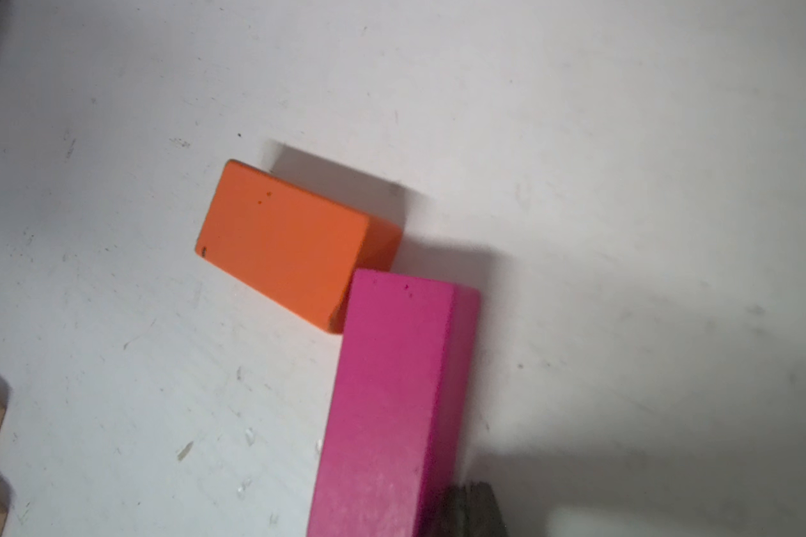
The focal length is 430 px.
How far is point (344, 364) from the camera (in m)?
0.102
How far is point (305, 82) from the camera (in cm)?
13.9
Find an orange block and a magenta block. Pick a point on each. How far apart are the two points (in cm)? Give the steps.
Orange block: at (289, 241), depth ≈ 11.4 cm
Magenta block: at (408, 332), depth ≈ 9.6 cm
Gap across the image ≈ 3.9 cm
Depth gap = 11.4 − 9.6 = 1.8 cm
Total distance = √(gap across the image² + depth gap²) = √(3.9² + 1.8²) = 4.3 cm
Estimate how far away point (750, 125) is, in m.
0.087
